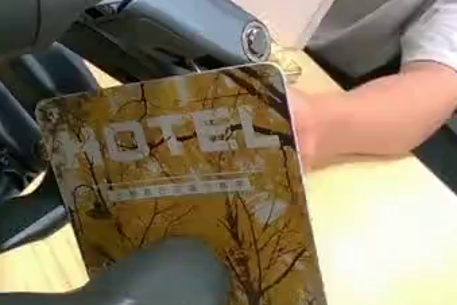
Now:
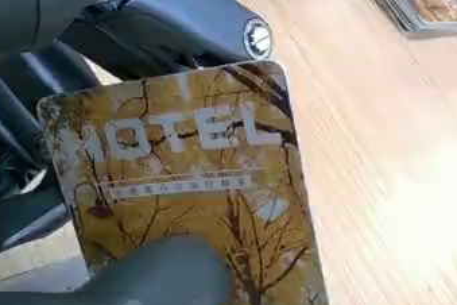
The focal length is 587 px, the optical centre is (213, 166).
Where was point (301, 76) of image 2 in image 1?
hidden
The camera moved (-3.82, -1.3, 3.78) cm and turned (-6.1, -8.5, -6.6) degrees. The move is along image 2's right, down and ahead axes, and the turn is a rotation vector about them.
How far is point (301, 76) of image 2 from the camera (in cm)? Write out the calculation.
Same point in image 1: hidden, so can't triangulate
Depth: about 34.9 cm
